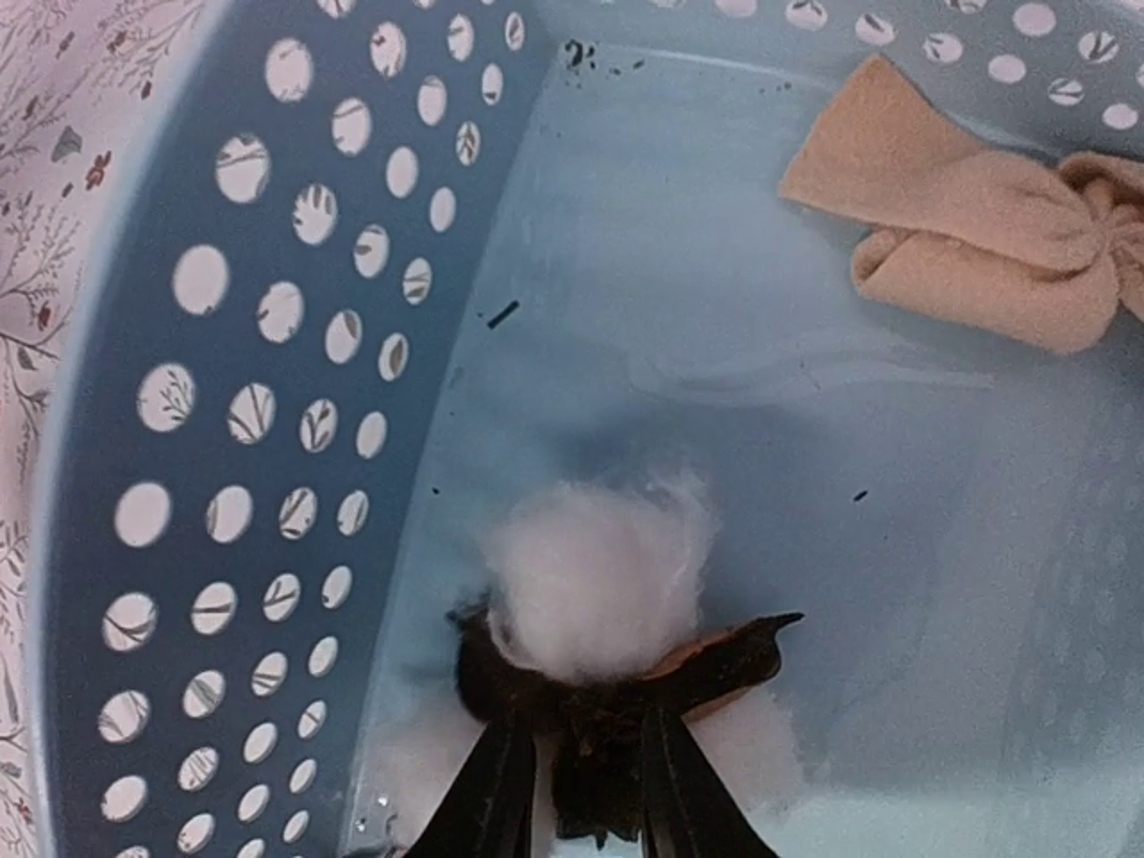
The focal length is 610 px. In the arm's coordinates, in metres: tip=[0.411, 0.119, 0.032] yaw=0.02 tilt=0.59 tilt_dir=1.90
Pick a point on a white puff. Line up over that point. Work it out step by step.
White puff: at (597, 567)
Where the gripper would land: (584, 734)
Offset right in the image ≈ 0.001 m
Offset up in the image ≈ 0.028 m
Image right, in the arm's axes = (cos(yaw), sin(yaw)) = (cos(0.02), sin(0.02)) = (1.000, 0.020)
Image up, in the arm's axes = (-sin(yaw), cos(yaw)) = (-0.020, 1.000)
Move = offset right · image right + offset up · image up = 0.001 · (1.000, 0.020) + 0.028 · (-0.020, 1.000) = (0.000, 0.028) m
New position = tip + move = (0.411, 0.119) + (0.000, 0.028) = (0.411, 0.147) m
Length of the move = √(0.000² + 0.028²) = 0.028 m
Lined up before the move (within 0.02 m)? 0.028 ≥ 0.02, so no
